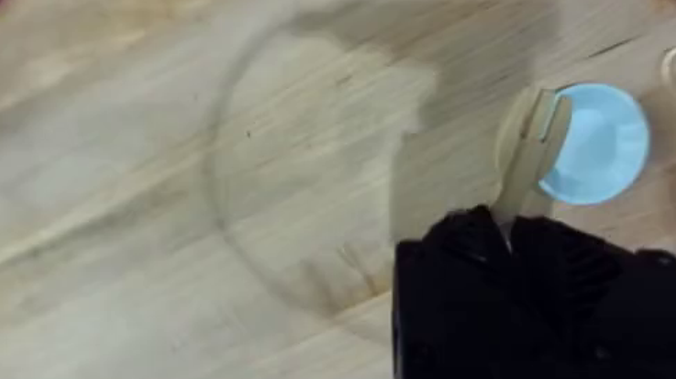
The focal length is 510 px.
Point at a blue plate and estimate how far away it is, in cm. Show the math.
Pixel: (603, 157)
Edges: (587, 202), (610, 87)
Apparent size = √((610 − 587)² + (202 − 87)²) = 117 px
Physical size ≈ 7.7 cm
Distance from the camera = focal length × physical size ÷ apparent size = 510 × 7.7 ÷ 117 = 33.6 cm
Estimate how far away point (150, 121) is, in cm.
34.7
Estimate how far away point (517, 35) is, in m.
0.329
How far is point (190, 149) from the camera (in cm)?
35.0
